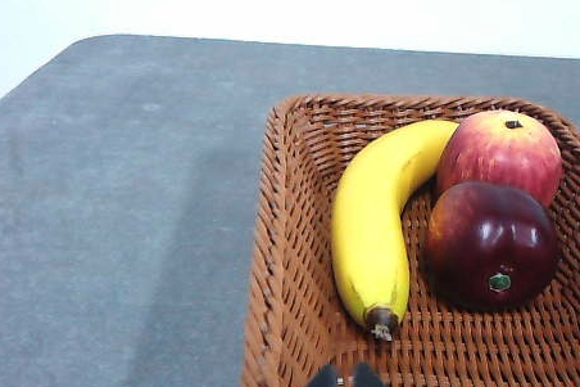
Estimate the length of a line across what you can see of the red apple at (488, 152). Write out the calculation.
Real span ~ 6.3 cm
Edge pixels: (445, 148), (560, 161)
Apparent span = sqrt((560 - 445)**2 + (161 - 148)**2) = 116 px
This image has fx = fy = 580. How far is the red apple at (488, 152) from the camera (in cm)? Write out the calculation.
Depth = focal length * real span / apparent span = 580 * 6.3 / 116 = 31.5 cm
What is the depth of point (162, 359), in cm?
27.1
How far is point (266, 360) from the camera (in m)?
0.196
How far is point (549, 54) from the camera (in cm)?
70.8
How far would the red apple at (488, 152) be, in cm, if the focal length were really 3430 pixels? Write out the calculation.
Depth = focal length * real span / apparent span = 3430 * 6.3 / 116 = 186.3 cm
